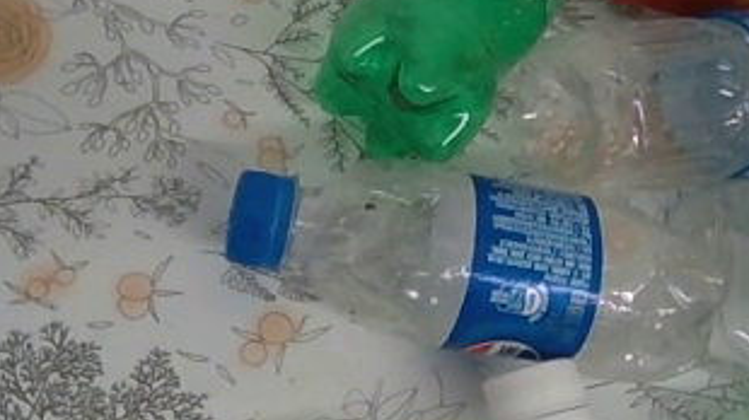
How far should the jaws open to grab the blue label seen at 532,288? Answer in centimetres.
4.0
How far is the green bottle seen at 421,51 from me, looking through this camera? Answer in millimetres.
310
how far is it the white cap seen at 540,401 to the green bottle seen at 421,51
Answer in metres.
0.114
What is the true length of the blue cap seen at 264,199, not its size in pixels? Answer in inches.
1.2
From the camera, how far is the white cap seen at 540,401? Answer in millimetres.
284
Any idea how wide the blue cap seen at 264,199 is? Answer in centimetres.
1.9
